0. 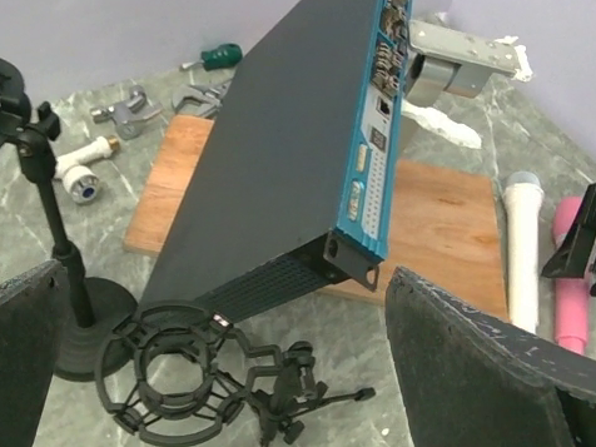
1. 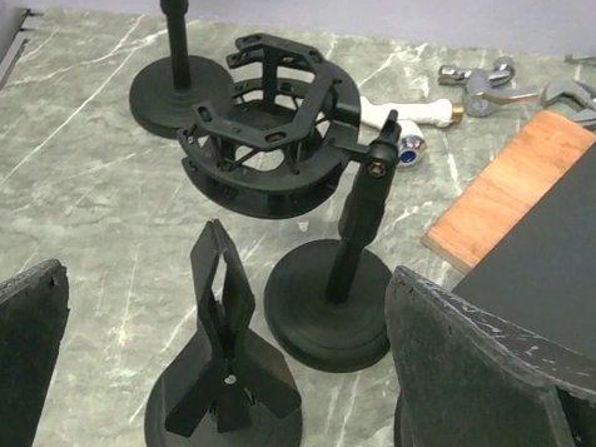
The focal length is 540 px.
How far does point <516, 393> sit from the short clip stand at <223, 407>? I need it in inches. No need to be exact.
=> 6 in
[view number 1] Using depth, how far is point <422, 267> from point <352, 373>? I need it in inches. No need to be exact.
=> 4 in
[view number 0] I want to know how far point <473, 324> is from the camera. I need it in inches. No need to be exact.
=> 4 in
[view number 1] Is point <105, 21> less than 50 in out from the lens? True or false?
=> true
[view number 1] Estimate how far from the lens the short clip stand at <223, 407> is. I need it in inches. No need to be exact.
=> 8 in
